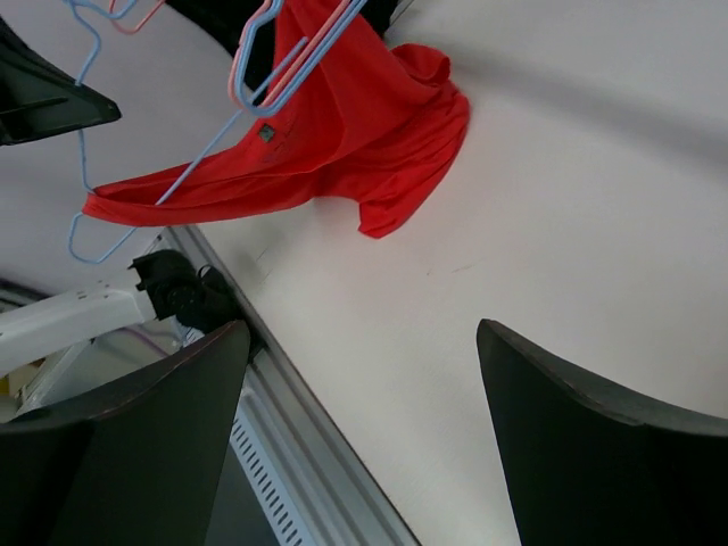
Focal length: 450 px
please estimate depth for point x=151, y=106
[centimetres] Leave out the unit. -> 74.3
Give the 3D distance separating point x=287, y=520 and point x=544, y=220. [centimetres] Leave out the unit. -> 44.0
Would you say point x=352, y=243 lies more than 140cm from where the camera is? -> No
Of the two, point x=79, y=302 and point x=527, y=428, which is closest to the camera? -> point x=527, y=428
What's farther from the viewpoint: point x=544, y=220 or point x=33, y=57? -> point x=544, y=220
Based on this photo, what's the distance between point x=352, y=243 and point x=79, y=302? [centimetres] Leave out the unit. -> 34.2
